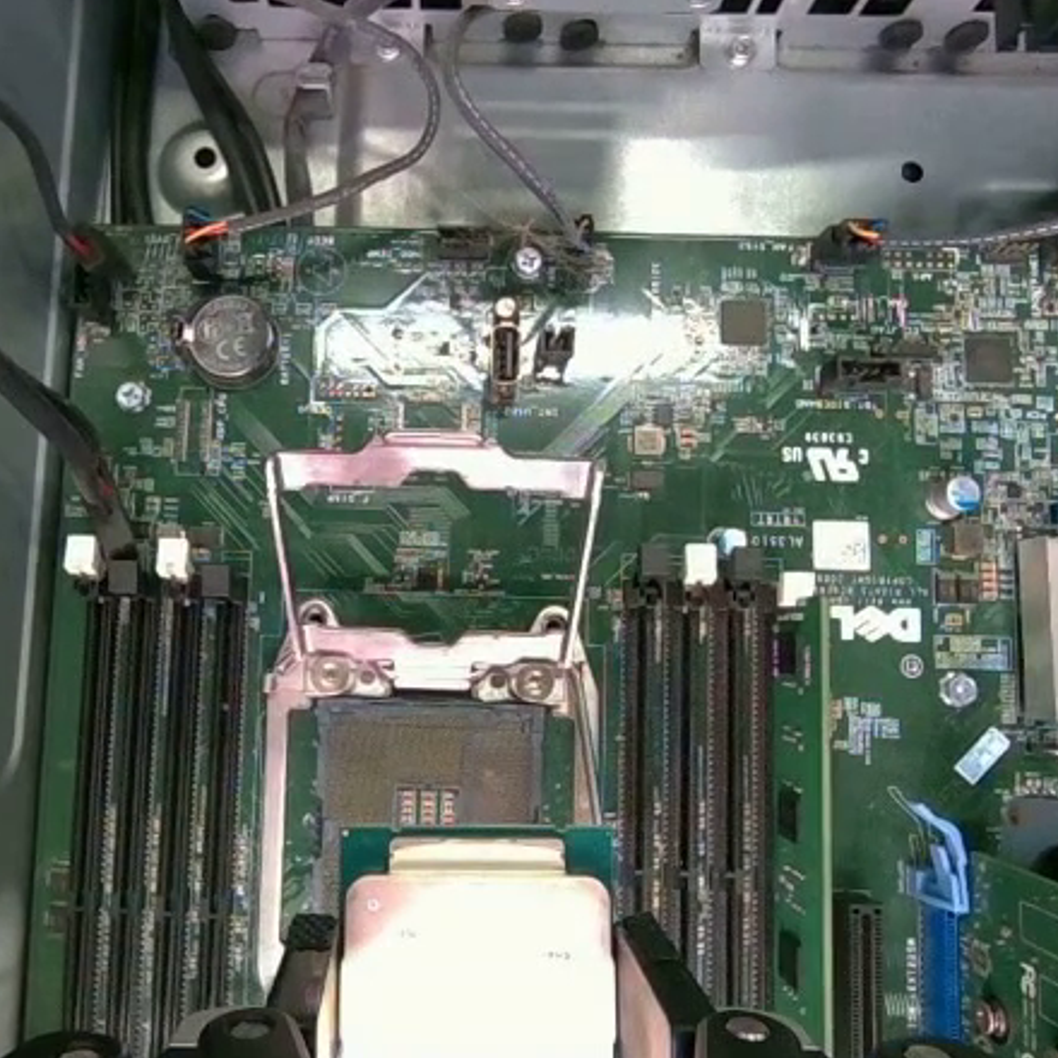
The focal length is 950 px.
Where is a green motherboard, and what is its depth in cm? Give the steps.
Position in the image: (775, 571)
Edge pixels: (52, 629), (1023, 670)
Size in pixels = sqrt((1023 - 52)^2 + (670 - 629)^2) = 972 px
Physical size: about 22.6 cm
Depth = focal length * physical size / size in pixels = 950 * 22.6 / 972 = 22.1 cm
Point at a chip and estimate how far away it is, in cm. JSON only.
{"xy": [744, 318], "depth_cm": 22.8}
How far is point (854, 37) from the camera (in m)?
0.25
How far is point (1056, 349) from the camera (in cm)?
22.5
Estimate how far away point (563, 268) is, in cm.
22.6
